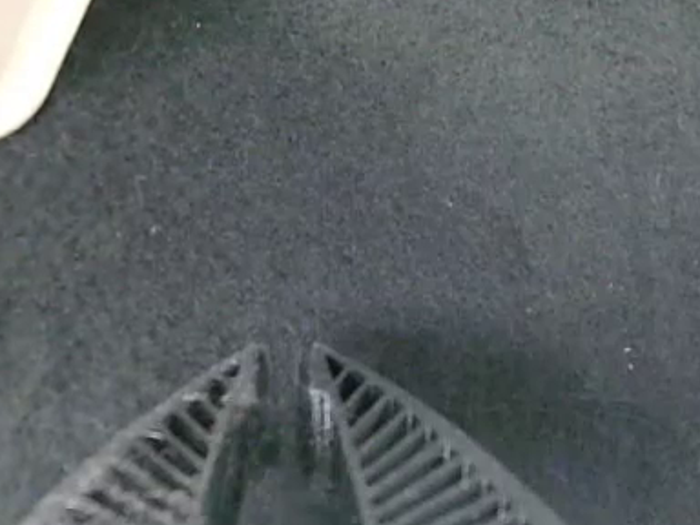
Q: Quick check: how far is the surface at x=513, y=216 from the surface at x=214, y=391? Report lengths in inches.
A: 2.5 inches
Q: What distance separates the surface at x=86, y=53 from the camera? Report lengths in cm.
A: 14.7 centimeters
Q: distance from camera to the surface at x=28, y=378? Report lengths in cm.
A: 13.4 centimeters
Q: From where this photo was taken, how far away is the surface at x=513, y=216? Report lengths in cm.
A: 14.7 centimeters
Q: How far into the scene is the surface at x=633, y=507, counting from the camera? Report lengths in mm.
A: 136 millimeters
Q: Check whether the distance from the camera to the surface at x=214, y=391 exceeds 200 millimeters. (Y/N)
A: N
